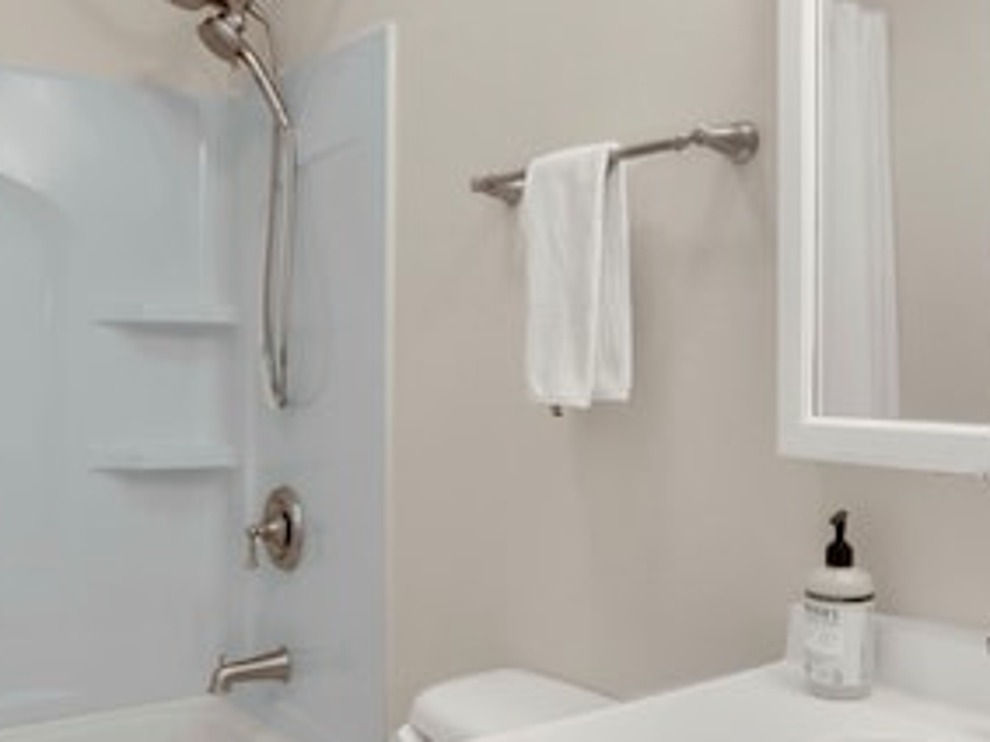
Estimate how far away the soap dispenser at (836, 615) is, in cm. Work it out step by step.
Endpoints: (838, 509), (836, 698)
Real size ≈ 18.7 cm
Apparent size = √((838 − 836)² + (698 − 509)²) = 189 px
Focal length ≈ 1080 px
Depth = focal length × real size / apparent size = 1080 × 18.7 / 189 = 106.9 cm
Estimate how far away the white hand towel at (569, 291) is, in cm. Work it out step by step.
Endpoints: (574, 146), (583, 409)
Real size ≈ 33.5 cm
Apparent size = √((583 − 574)² + (409 − 146)²) = 263 px
Depth = focal length × real size / apparent size = 1080 × 33.5 / 263 = 137.6 cm
